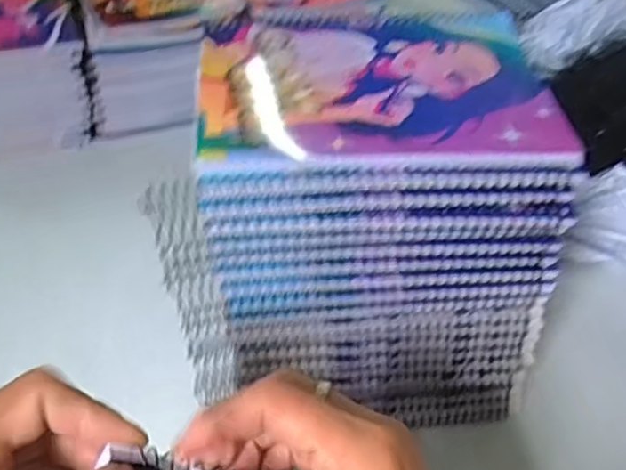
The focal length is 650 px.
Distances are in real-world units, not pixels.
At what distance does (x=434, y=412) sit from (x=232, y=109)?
0.834ft

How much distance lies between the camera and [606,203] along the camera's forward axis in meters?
0.542

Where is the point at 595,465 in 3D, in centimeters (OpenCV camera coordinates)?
(20.6, 16.9, 47.4)

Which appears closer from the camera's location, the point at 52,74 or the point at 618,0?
the point at 52,74

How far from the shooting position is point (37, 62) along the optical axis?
0.601 meters

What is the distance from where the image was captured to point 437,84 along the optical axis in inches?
14.96

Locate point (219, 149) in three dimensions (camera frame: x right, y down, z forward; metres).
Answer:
(-0.047, -0.042, 0.326)

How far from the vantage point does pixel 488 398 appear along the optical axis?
0.452 m

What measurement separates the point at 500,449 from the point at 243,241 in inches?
10.45

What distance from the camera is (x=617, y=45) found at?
680mm

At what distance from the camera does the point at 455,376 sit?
0.432 metres

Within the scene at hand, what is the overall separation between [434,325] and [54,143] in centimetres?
45.2

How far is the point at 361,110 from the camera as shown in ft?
1.169

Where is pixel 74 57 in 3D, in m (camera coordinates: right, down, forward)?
(-0.226, -0.168, 0.612)

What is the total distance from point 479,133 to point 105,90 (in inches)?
17.53

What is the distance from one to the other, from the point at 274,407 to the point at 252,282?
6.12 inches

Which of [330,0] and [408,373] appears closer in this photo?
[408,373]

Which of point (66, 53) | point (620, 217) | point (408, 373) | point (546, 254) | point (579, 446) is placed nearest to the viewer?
point (546, 254)

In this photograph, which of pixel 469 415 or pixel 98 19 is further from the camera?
pixel 98 19

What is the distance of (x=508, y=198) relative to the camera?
0.342 metres

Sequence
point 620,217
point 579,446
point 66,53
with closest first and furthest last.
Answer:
1. point 579,446
2. point 620,217
3. point 66,53

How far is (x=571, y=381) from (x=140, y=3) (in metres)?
0.533

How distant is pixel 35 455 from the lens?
0.758 feet
